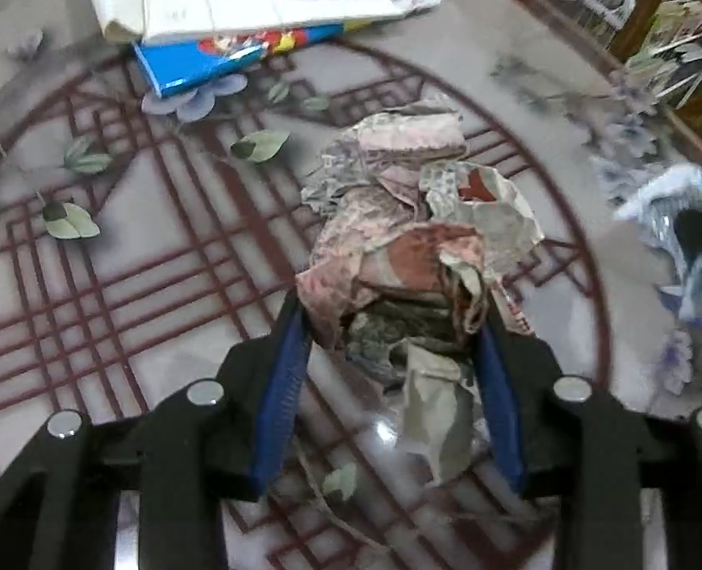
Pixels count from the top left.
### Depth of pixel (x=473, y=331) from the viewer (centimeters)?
~10.9 centimeters

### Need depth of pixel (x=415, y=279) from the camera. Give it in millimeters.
~109 millimeters

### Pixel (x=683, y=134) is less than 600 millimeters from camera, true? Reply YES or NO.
YES

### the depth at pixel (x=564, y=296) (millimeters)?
~298 millimeters

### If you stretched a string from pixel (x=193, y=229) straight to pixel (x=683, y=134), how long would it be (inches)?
~19.1 inches

